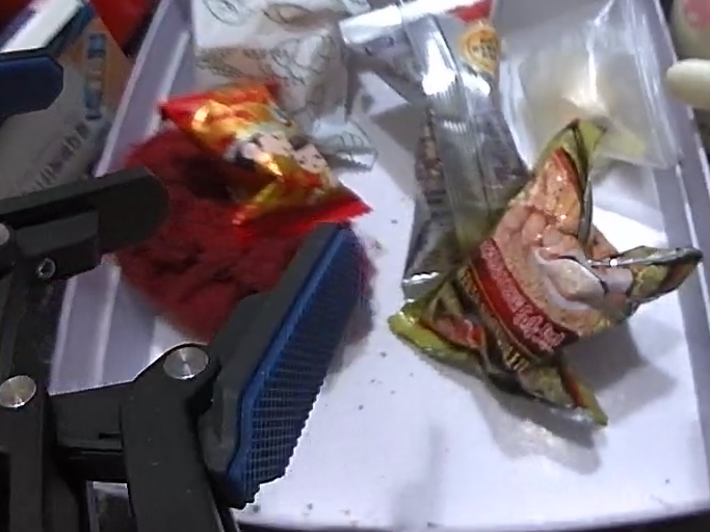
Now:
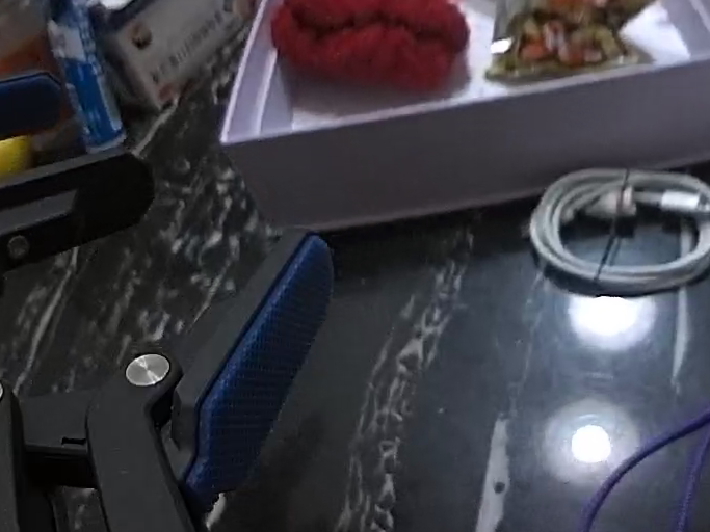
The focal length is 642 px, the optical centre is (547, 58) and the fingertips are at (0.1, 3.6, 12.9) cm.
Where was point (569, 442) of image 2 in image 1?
out of view
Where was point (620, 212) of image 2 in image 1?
out of view
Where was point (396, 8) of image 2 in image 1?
[245, 277]
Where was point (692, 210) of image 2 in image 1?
out of view
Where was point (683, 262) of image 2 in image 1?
out of view
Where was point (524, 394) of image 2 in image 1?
out of view
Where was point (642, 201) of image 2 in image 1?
out of view
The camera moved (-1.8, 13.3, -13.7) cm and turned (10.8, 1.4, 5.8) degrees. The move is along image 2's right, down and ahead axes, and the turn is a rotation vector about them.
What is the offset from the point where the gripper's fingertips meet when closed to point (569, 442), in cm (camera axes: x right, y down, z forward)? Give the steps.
Match in image 1: out of view, so can't triangulate
Depth by eye ≈ 18.5 cm
Right of the camera ≈ 0.7 cm
Down from the camera ≈ 12.7 cm
Offset = (right, down, depth) - fingertips = (0.7, 12.7, 18.5) - (0.1, 3.6, 12.9) = (0.6, 9.1, 5.6) cm
Is that point where the fingertips would close? no
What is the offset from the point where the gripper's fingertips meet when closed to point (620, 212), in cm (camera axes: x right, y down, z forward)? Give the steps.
Match in image 1: out of view, so can't triangulate
Depth by eye ≈ 24.9 cm
Right of the camera = (x - centre x) × depth / focal length = (620 - 547) × 24.9 / 642 = 2.8 cm
Down from the camera = (y - centre y) × depth / focal length = (212 - 58) × 24.9 / 642 = 6.0 cm
Offset = (right, down, depth) - fingertips = (2.8, 6.0, 24.9) - (0.1, 3.6, 12.9) = (2.7, 2.4, 12.0) cm
Is that point where the fingertips would close? no
